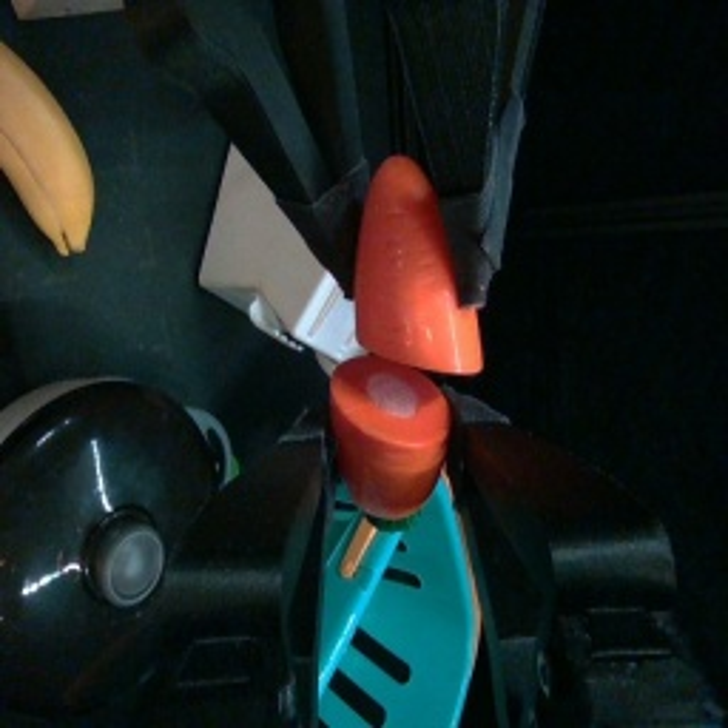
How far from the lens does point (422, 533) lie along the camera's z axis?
39.3 centimetres

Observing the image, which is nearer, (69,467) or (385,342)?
(385,342)

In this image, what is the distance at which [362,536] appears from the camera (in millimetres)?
268

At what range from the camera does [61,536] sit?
0.612ft

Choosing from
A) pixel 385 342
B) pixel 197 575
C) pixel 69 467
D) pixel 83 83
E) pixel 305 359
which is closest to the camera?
pixel 197 575

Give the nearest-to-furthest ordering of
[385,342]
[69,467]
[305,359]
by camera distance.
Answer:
[385,342] < [69,467] < [305,359]

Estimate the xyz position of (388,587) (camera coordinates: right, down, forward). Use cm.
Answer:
(2.1, 16.6, 43.9)

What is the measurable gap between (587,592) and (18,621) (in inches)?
8.37

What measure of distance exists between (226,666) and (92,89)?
270mm

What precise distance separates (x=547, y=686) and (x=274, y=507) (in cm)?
5.4

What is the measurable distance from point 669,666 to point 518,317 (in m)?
0.433

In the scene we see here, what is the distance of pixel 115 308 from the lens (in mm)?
264

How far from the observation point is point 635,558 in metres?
0.071

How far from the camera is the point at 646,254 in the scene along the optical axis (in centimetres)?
39.0

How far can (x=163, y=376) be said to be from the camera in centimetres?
29.0

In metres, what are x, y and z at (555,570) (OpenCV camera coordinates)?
(0.030, 0.025, 0.071)

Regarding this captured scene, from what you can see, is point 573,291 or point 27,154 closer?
point 27,154

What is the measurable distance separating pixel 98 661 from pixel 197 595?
7.12 inches

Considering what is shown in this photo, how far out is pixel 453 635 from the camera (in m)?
0.412

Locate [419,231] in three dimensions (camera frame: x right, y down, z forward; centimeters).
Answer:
(1.2, -2.1, 9.8)

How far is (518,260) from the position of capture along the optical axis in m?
0.464

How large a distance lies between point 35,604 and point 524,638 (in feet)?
0.631

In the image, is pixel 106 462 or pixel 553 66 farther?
pixel 553 66
